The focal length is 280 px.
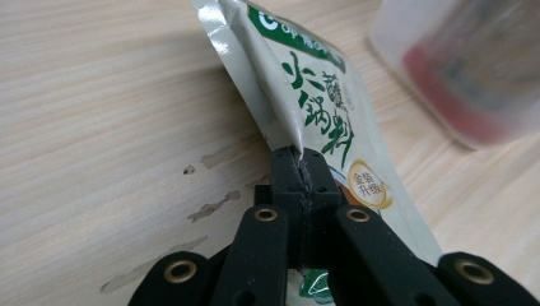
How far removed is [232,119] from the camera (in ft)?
0.56

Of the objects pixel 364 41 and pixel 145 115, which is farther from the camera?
pixel 364 41

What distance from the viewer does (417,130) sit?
0.649 feet

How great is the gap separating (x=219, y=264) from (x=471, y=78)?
7.47 inches

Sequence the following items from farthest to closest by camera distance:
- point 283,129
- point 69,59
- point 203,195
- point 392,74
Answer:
point 392,74
point 69,59
point 203,195
point 283,129

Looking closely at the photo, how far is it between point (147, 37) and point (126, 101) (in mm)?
55

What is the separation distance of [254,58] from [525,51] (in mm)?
143

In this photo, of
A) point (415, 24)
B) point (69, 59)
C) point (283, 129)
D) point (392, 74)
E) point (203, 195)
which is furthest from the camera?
point (392, 74)

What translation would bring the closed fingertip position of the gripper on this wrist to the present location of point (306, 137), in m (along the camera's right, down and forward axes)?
(0.006, -0.015, 0.010)

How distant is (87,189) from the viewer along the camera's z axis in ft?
0.44

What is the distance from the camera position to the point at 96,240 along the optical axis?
0.12 metres

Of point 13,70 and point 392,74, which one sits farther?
point 392,74

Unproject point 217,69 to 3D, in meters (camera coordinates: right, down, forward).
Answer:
(-0.036, -0.056, 0.185)

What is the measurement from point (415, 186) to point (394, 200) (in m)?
0.03

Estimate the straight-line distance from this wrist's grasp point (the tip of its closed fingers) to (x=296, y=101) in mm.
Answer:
30

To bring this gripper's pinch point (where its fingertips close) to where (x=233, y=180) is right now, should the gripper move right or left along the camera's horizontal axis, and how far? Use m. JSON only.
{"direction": "left", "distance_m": 0.030}

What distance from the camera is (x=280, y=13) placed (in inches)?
8.89

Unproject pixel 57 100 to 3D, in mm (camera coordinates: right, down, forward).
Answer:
(-118, -30, 152)

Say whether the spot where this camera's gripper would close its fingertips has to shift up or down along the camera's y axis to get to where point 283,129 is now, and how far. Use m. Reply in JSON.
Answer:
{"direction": "up", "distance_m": 0.018}

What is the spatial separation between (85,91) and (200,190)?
0.295 feet

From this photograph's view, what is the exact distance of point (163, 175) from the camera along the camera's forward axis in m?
0.14

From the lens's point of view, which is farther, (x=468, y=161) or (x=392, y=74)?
(x=392, y=74)

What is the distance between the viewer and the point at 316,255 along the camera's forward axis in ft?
0.27

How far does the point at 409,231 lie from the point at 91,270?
6.17 inches

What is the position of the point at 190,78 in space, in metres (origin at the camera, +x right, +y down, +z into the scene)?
(-0.051, -0.048, 0.178)

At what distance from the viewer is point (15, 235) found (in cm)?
11.9

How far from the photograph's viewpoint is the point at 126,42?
0.592 ft
